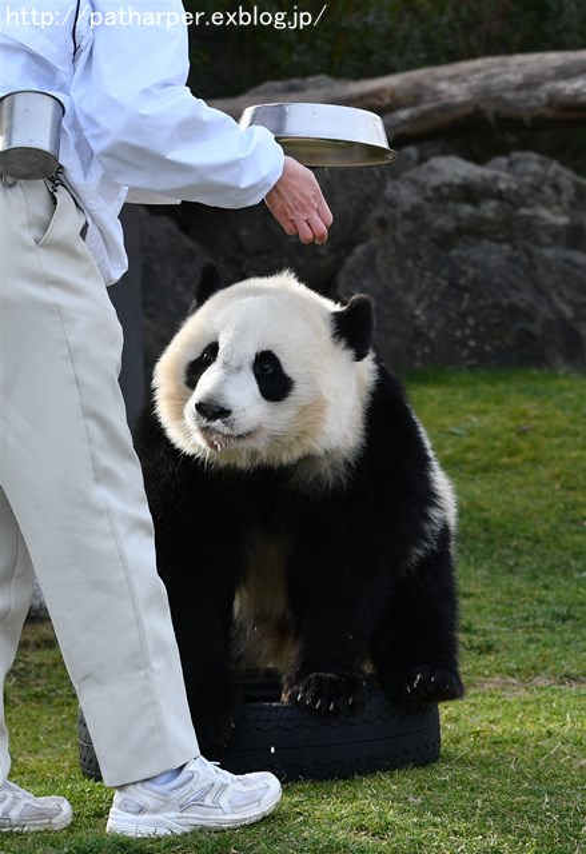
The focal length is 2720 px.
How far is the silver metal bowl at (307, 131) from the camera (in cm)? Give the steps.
Edge pixels: (240, 126), (384, 126)
True size ≈ 35.9 cm
Size in the image = 384 − 240 = 144 px
Depth = focal length × true size ÷ size in the image = 2720 × 35.9 ÷ 144 = 678.1 cm
